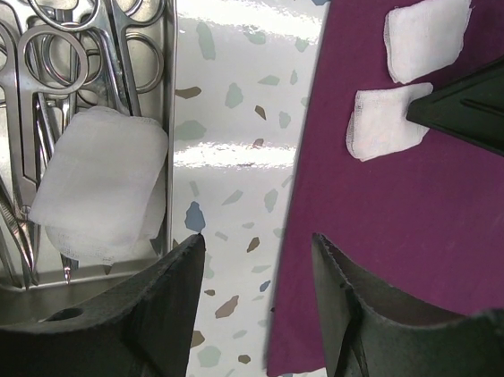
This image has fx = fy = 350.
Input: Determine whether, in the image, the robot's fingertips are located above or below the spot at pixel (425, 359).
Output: above
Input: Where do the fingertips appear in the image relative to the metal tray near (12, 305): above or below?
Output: above
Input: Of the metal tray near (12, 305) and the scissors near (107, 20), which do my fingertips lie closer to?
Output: the scissors
